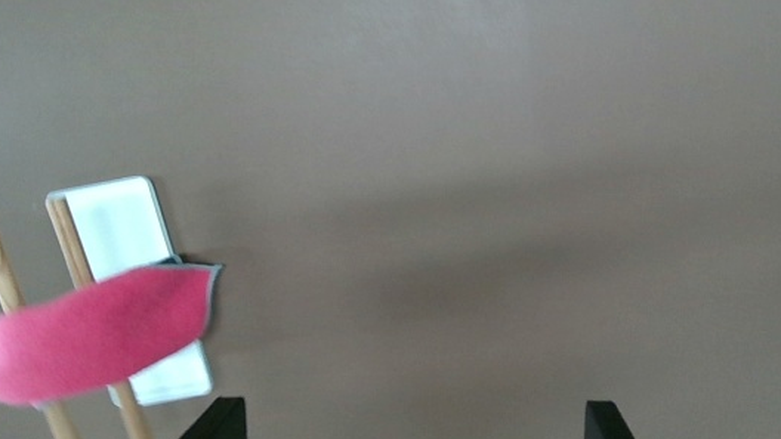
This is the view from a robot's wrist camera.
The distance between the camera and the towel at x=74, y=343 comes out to 18.2 inches.
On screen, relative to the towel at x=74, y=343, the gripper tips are lower.
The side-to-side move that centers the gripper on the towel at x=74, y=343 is 11.8 inches to the left.
